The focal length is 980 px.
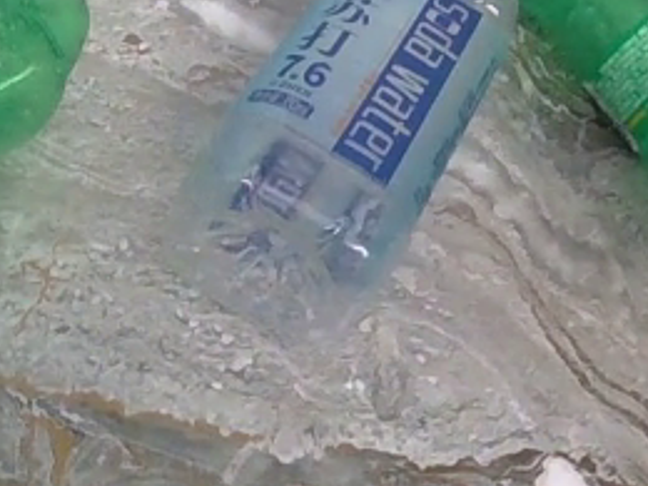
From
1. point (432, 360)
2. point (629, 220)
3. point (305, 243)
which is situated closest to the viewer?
point (305, 243)

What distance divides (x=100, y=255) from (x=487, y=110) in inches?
5.66

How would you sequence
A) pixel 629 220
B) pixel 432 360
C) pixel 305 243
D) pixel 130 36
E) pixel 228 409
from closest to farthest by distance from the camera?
1. pixel 305 243
2. pixel 228 409
3. pixel 432 360
4. pixel 130 36
5. pixel 629 220

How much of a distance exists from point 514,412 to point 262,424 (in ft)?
0.242

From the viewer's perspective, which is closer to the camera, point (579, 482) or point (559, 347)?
point (579, 482)

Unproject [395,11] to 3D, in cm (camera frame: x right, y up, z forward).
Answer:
(2.0, 6.5, 26.8)

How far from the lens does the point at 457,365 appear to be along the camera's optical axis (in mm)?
286

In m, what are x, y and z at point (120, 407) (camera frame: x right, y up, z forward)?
(-0.049, -0.039, 0.253)

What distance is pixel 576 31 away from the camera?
33.0 cm

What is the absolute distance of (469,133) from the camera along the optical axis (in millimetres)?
331

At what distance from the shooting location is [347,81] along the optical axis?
25.0 cm

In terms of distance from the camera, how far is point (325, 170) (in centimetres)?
23.4

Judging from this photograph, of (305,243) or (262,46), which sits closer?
(305,243)

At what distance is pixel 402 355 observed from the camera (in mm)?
283

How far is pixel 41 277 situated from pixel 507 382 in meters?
0.132

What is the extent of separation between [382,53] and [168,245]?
0.260 ft

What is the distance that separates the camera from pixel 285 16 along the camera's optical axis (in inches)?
13.15

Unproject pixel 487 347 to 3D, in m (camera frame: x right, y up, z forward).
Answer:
(0.049, -0.031, 0.292)

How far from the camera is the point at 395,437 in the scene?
270 mm

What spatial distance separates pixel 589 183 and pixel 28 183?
183mm

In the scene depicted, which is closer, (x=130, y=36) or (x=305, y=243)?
(x=305, y=243)

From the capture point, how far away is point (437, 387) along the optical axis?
28.0cm

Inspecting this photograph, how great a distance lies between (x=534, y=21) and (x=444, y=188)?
80 millimetres
